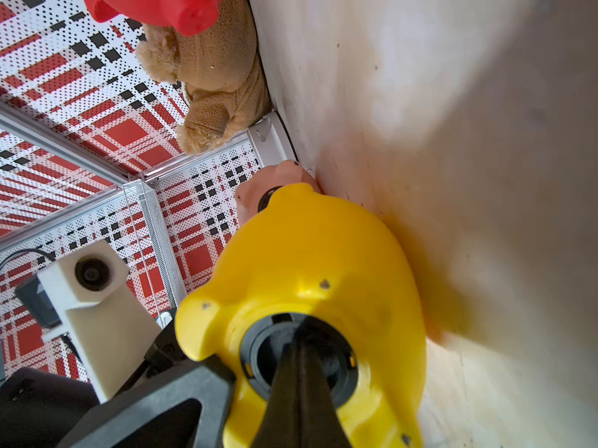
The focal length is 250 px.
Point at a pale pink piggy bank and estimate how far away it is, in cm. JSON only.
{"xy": [253, 193], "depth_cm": 25.4}
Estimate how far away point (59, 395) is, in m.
0.172
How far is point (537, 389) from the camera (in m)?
0.072
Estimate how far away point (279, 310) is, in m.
0.088
